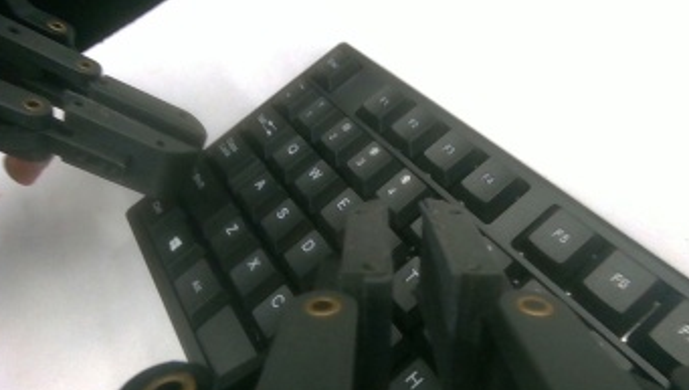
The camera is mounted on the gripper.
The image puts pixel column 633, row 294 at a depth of 108 millimetres.
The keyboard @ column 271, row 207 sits 168 millimetres from the camera.
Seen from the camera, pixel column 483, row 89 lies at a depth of 192 millimetres.
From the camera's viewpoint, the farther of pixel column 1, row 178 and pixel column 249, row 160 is pixel column 1, row 178.
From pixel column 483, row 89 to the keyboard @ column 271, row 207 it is 105 millimetres.
